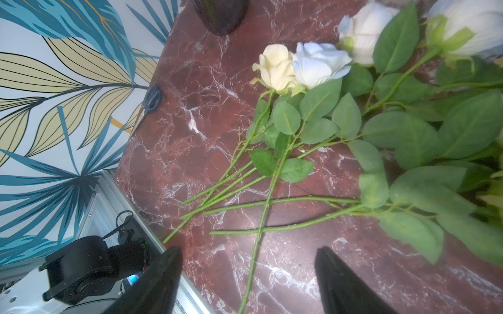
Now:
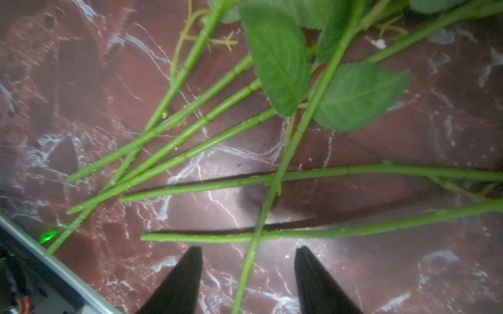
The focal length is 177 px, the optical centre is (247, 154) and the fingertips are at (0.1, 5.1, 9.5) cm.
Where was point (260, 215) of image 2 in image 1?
[261, 219]
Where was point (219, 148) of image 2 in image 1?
[247, 189]
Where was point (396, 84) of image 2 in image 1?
[310, 165]
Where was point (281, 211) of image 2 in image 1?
[272, 218]
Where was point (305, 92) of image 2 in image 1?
[276, 167]
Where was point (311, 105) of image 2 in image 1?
[277, 172]
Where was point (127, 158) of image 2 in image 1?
[209, 193]
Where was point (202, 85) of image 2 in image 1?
[242, 164]
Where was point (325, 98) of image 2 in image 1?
[282, 170]
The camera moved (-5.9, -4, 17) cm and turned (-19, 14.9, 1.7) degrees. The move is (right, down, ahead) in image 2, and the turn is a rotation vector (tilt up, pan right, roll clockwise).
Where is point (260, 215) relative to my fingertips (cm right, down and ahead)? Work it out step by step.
Match in image 1: (261, 219)
Lens distortion: small, but non-square pixels can throw off triangulation
Depth ~ 13.0 cm
Right of the camera ~ 1.0 cm
Down from the camera ~ 4.2 cm
Offset = (right, down, depth) - fingertips = (1.0, 4.2, 13.0) - (0.1, 5.1, 9.5) = (0.9, -0.9, 3.5) cm
Would the fingertips close on that exact spot? no
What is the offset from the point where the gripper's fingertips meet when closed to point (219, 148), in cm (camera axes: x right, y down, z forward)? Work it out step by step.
Match in image 1: (247, 189)
Lens distortion: small
With the camera's turn undone = (247, 189) rotated by (19, -14.9, -1.7) degrees = (200, 130)
Disparity in x = 200 - 219 = -19 px
Pixels from centre = 200 - 247 = -47 px
Depth = (focal length * move right - pixels from centre * move ahead) / disparity = (177 * (-5.9) - (-47) * 17) / (-19) = (-1044.3 - (-799)) / (-19) = -245.3 / (-19) = 12.9 cm
Right of the camera = (x - centre x) * depth / focal length = (219 - 247) * 12.9 / 177 = -2.0 cm
Down from the camera = (y - centre y) * depth / focal length = (148 - 154) * 12.9 / 177 = -0.4 cm
Offset = (right, down, depth) - fingertips = (-2.0, -0.4, 12.9) - (0.1, 5.1, 9.5) = (-2.1, -5.5, 3.4) cm
Would the fingertips close on that exact spot? no
